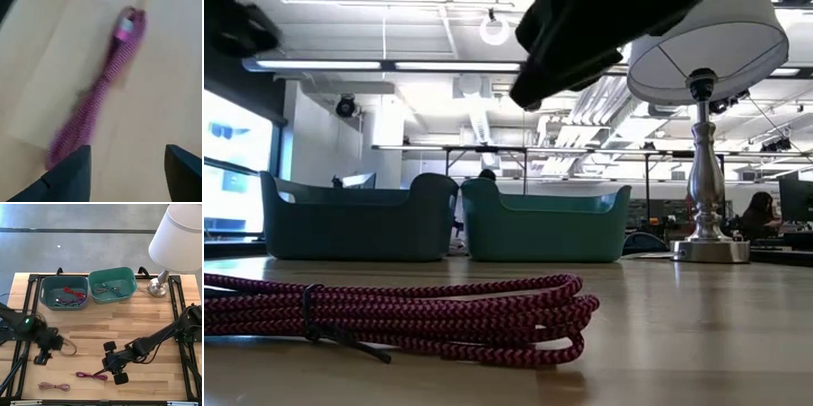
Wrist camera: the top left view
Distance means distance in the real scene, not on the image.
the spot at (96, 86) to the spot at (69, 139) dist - 5.1 cm.
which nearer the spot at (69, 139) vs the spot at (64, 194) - The spot at (64, 194).
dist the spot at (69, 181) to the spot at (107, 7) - 22.5 cm.
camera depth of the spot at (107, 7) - 26.2 cm.
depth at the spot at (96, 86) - 22.0 cm.
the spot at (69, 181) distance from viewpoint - 7.0 cm.
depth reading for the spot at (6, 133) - 21.8 cm.
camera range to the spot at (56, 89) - 23.1 cm.
